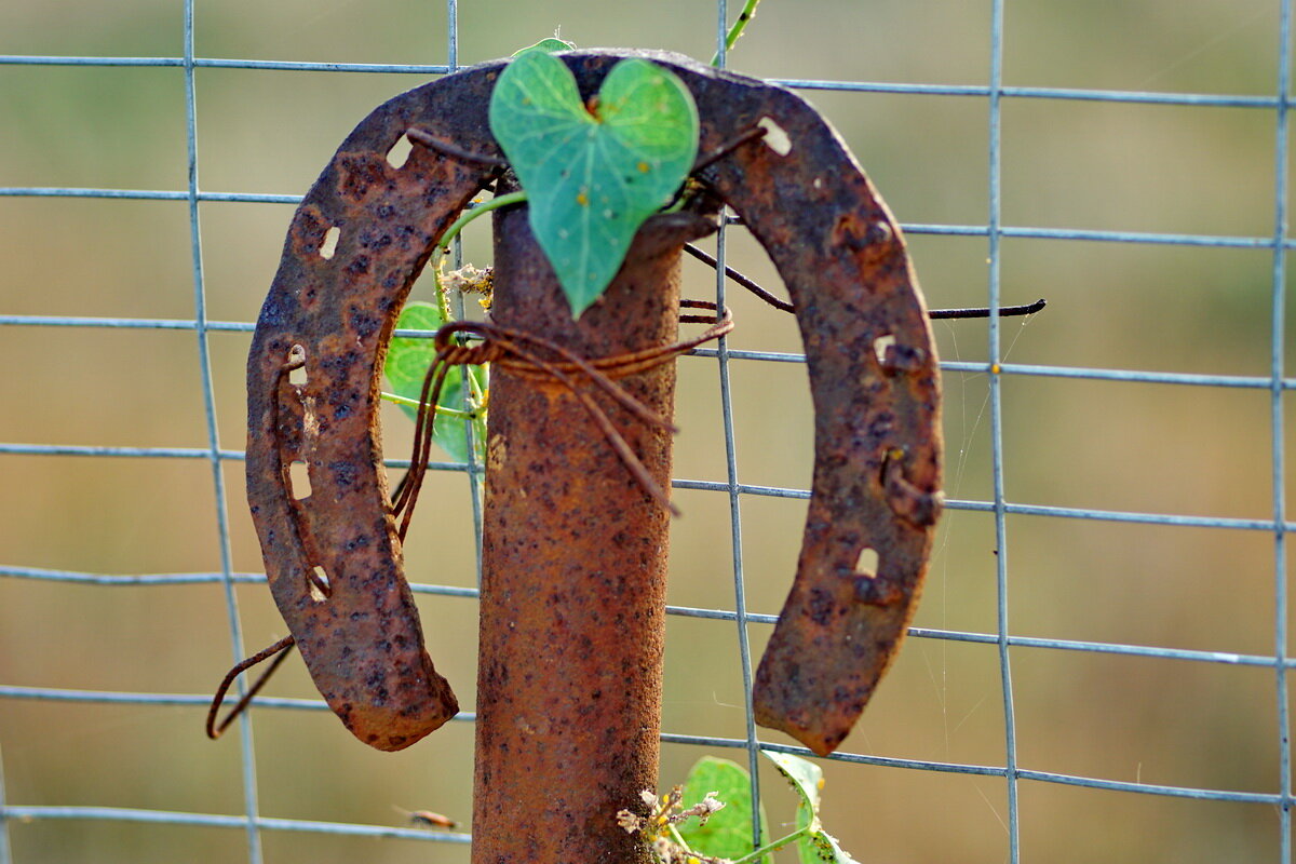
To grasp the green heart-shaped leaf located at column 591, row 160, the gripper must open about 4.1 cm.
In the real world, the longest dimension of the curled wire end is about 2.7 cm.
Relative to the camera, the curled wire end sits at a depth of 40.2 cm.
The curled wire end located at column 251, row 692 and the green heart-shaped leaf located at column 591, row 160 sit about 16.0 cm from each other.
